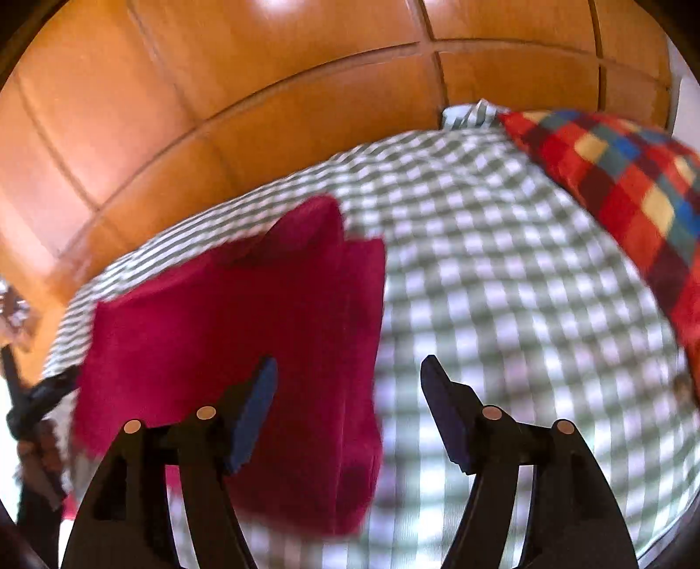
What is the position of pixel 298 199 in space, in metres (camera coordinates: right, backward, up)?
(-0.063, -0.319, 0.105)

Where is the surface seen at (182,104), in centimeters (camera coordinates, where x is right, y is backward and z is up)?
(-28.1, -31.7, 30.6)

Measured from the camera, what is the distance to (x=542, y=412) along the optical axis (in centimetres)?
10.3

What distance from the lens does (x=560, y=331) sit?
12.8 centimetres

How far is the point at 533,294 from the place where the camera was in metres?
0.15

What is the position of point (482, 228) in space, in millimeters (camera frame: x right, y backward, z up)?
(106, -197, 46)

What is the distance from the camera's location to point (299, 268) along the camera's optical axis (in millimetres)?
222

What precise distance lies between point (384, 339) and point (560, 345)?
0.11 m

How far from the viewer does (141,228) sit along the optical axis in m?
0.52

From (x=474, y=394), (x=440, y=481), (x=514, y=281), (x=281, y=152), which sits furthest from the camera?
(x=281, y=152)

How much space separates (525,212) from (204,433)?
0.25 m

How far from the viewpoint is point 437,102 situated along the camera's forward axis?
0.34 m

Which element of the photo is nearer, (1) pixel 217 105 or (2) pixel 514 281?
(2) pixel 514 281

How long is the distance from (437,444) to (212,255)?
0.28 meters

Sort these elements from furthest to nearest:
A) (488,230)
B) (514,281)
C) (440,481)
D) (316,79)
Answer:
1. (316,79)
2. (488,230)
3. (514,281)
4. (440,481)

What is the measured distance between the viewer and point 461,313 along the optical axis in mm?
159

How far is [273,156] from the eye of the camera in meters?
0.42

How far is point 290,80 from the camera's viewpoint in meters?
0.32

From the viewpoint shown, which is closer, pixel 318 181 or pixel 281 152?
pixel 318 181

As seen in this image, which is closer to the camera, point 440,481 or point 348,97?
point 440,481

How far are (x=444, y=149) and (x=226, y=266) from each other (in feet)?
0.90

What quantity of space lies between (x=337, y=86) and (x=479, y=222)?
0.30m

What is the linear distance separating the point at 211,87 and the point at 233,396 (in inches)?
17.85
